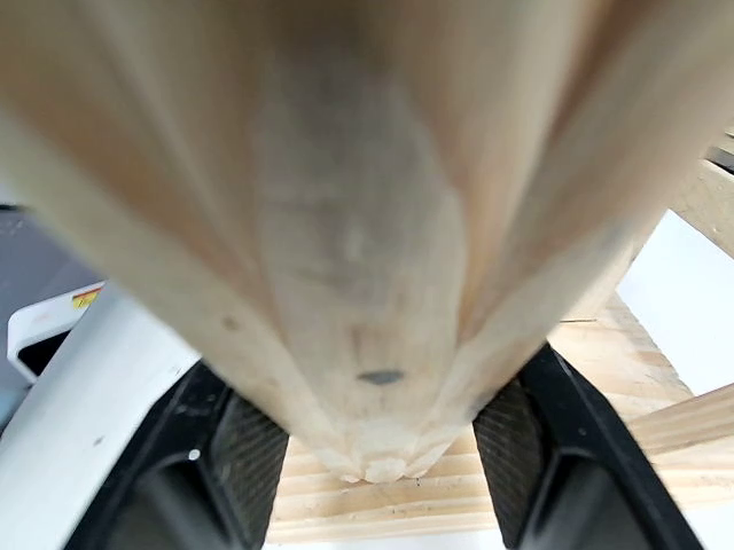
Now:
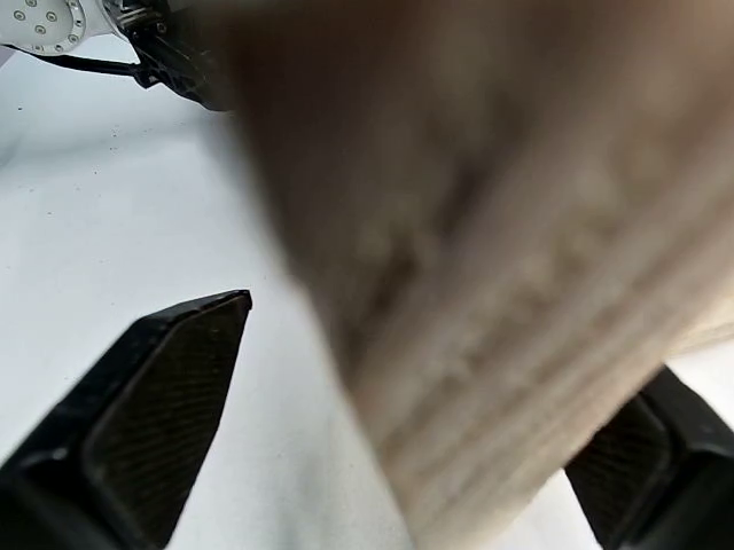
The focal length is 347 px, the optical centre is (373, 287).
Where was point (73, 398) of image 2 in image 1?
on the gripper
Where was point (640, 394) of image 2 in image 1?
on the gripper
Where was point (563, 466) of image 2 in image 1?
on the gripper
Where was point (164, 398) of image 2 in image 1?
on the gripper
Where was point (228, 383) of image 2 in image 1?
on the gripper
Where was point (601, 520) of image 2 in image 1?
on the gripper
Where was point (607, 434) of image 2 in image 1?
on the gripper
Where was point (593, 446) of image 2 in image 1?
on the gripper
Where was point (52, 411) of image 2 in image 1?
on the gripper
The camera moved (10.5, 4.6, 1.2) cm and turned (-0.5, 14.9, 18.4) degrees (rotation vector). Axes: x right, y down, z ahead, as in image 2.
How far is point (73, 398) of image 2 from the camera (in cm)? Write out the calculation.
In image 1: it moves with the camera, so can't triangulate
Estimated depth: about 5.3 cm
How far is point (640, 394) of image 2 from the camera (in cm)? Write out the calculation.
In image 1: it moves with the camera, so can't triangulate
Estimated depth: about 5.8 cm
